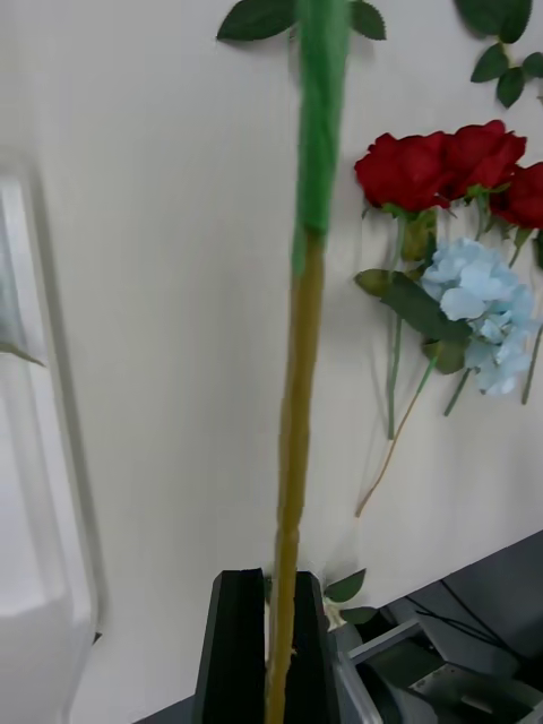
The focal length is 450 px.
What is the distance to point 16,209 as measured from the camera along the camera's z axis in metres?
0.284

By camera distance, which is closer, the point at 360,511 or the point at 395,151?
the point at 395,151

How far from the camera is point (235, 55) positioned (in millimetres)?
366

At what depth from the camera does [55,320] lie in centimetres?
33.8

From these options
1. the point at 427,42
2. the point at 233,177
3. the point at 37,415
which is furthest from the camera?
the point at 427,42

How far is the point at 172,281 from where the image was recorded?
37.2 cm

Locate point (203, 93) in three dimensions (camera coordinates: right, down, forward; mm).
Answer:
(-54, -220, 359)

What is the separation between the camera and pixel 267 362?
1.389 feet

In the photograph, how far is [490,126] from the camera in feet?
1.409

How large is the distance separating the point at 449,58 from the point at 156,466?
0.511 m

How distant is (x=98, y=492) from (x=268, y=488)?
0.162 meters

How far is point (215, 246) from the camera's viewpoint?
38.4cm

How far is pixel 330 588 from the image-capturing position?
1.577 feet

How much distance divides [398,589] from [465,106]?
57.6 cm

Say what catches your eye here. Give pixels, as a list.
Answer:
- long thin stem (296,373)

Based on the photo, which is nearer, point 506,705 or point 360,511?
point 360,511

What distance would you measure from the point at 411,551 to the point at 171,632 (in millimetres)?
303

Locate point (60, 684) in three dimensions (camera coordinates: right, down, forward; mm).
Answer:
(-143, 222, 301)
